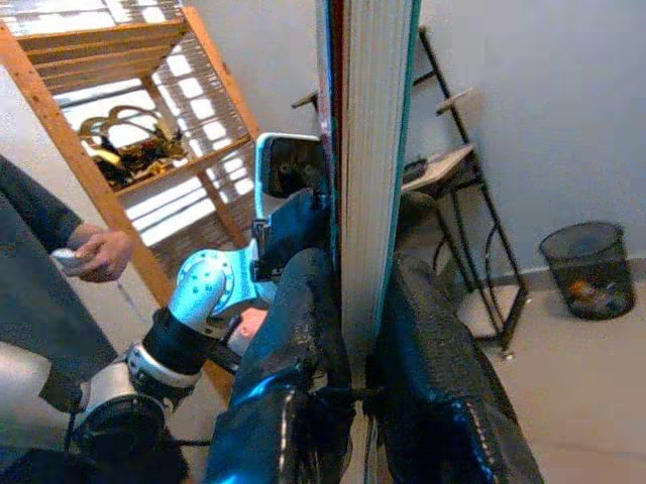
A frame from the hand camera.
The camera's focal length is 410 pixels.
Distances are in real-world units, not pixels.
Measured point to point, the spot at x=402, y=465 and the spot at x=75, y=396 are 0.363 metres apart.
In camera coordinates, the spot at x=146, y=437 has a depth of 0.339 metres.
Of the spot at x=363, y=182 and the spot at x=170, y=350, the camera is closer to the spot at x=363, y=182.
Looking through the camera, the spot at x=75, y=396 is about 0.339 metres away.
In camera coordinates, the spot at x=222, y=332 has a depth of 0.352 metres.
